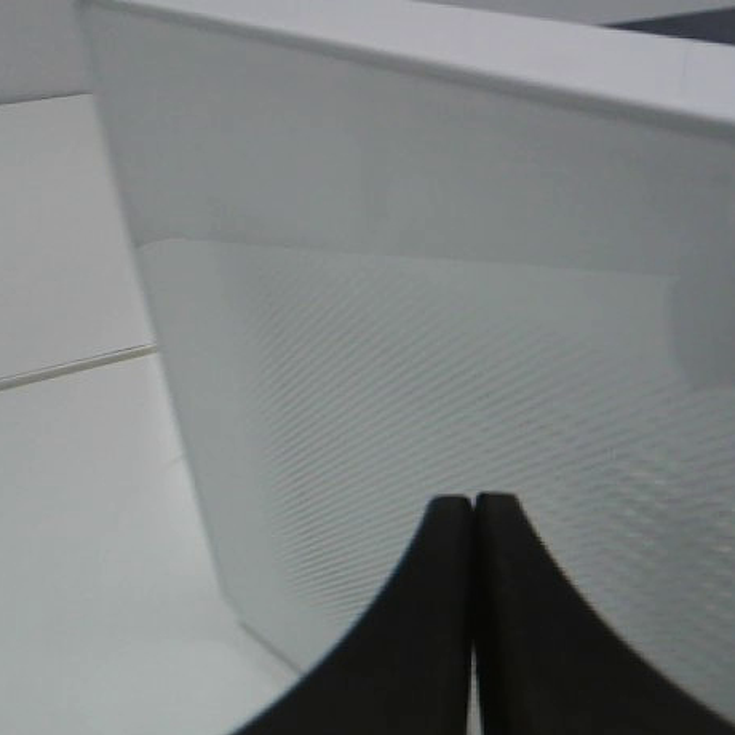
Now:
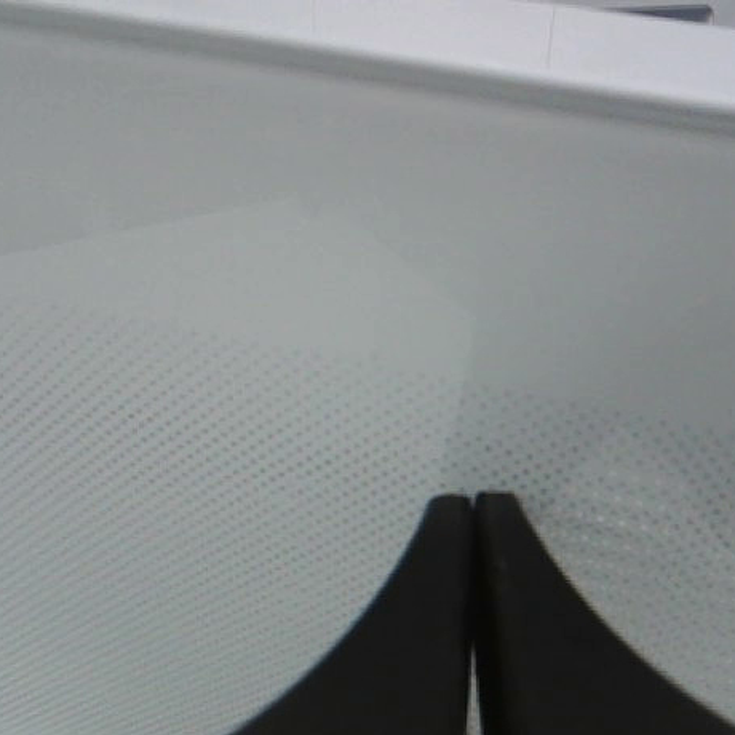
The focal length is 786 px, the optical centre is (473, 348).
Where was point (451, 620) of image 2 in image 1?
on the gripper
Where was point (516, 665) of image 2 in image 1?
on the gripper
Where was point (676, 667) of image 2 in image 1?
out of view
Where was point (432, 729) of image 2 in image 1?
on the gripper
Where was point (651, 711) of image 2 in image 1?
on the gripper
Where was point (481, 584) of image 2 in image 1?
on the gripper
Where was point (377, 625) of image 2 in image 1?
on the gripper
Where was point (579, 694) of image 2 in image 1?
on the gripper
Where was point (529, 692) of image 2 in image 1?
on the gripper
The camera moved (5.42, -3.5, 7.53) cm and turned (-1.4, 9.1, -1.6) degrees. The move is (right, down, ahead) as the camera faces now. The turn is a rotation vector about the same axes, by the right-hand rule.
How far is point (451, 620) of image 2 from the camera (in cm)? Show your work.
In image 1: it moves with the camera, so can't triangulate
Estimated depth ≈ 8.3 cm
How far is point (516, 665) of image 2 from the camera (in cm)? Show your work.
In image 1: it moves with the camera, so can't triangulate
Estimated depth ≈ 7.4 cm
